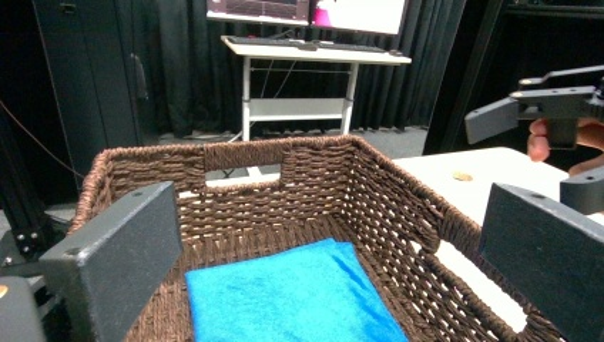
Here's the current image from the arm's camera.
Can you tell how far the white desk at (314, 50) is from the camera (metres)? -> 1.720
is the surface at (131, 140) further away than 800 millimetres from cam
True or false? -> True.
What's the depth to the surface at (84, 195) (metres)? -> 0.207
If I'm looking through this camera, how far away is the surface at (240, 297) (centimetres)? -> 26.6
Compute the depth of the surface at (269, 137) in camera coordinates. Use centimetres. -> 247.4
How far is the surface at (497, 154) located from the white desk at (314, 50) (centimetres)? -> 126.7
